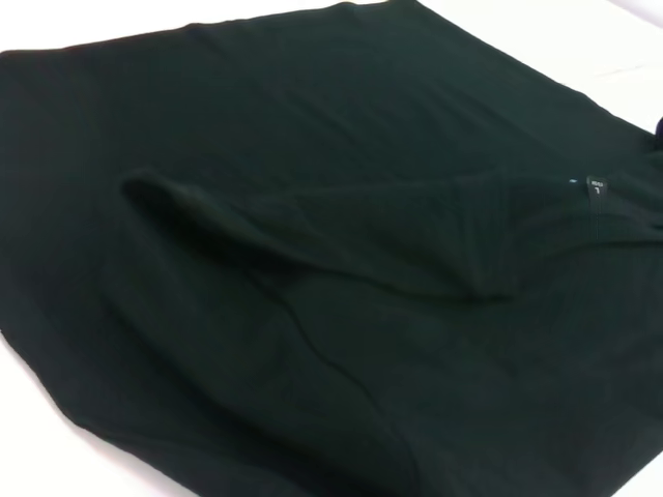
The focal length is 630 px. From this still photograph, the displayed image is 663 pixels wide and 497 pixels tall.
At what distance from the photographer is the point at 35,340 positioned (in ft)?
0.83

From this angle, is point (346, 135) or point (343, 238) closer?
point (343, 238)

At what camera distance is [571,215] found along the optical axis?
0.41 metres

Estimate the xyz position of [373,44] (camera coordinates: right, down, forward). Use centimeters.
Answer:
(4.2, -18.0, 54.8)

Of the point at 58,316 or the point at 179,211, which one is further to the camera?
the point at 179,211

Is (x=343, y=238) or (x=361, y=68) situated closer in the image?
(x=343, y=238)

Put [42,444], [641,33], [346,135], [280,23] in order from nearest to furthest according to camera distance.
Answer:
[42,444] → [346,135] → [280,23] → [641,33]

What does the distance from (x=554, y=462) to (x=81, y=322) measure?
0.21 metres

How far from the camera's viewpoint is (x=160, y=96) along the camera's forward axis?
41.4cm

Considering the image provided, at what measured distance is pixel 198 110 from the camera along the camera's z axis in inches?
16.23

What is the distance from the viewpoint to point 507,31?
2.167ft

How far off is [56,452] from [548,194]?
327 millimetres

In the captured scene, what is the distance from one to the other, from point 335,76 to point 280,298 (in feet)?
0.83

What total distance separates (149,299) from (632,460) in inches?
8.73

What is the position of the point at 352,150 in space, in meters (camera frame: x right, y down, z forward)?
(0.019, -0.067, 0.417)

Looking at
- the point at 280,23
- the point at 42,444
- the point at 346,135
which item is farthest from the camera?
the point at 280,23

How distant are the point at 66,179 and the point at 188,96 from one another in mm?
120

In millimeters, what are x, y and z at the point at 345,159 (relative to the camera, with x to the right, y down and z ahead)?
(14, -59, 406)

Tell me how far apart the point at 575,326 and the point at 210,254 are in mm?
193

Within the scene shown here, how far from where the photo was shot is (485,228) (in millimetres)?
376

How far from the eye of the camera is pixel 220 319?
0.918ft

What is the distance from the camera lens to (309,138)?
16.40 inches

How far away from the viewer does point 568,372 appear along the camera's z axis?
30.7 cm
